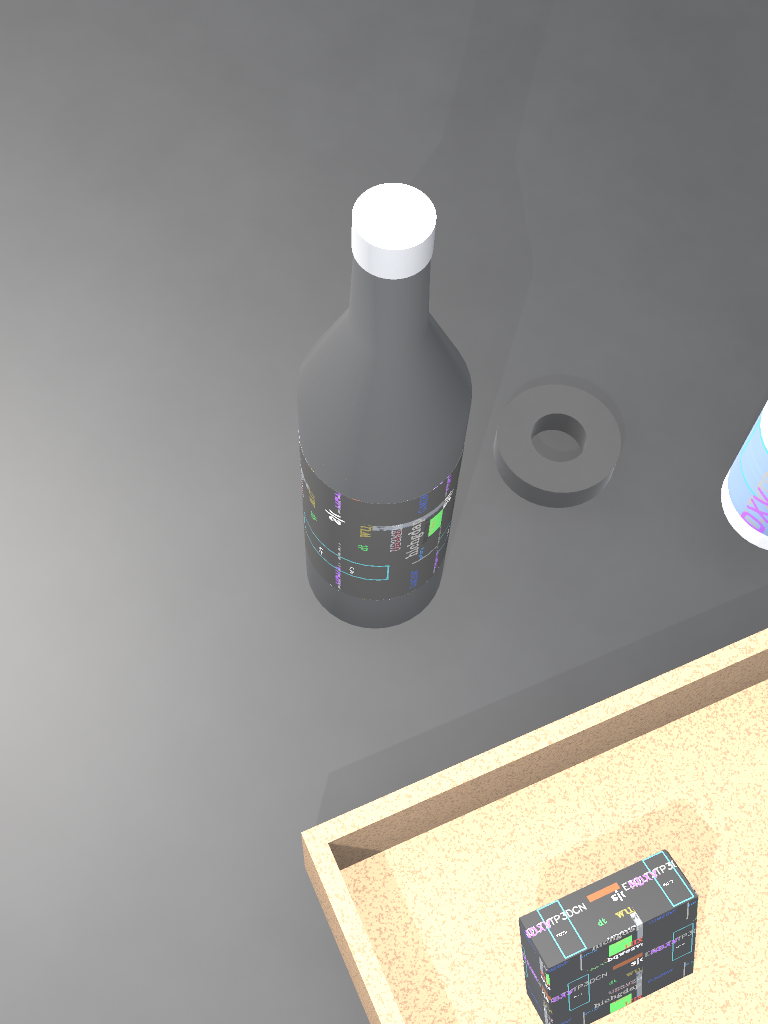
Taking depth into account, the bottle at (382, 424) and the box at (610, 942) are 248 millimetres apart.
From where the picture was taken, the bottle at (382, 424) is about 544 millimetres away.
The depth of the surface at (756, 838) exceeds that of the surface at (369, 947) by 99 millimetres.
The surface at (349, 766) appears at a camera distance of 689 millimetres.
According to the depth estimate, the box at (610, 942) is 582 millimetres from the camera.
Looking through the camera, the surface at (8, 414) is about 777 millimetres away.
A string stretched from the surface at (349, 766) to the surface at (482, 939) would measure 109 millimetres.
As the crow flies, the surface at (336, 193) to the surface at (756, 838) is 468 millimetres.
